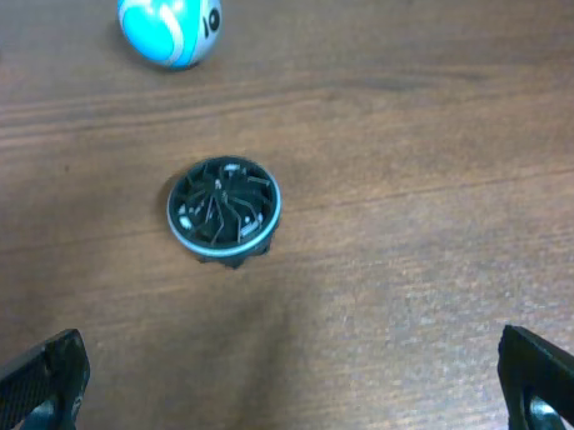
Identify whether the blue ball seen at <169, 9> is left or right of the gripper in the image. left
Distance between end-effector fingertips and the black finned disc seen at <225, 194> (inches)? 4.1
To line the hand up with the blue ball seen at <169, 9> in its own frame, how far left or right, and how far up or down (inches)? left: 2.4; up: 3.0
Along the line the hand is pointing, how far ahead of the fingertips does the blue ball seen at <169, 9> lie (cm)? 17.0
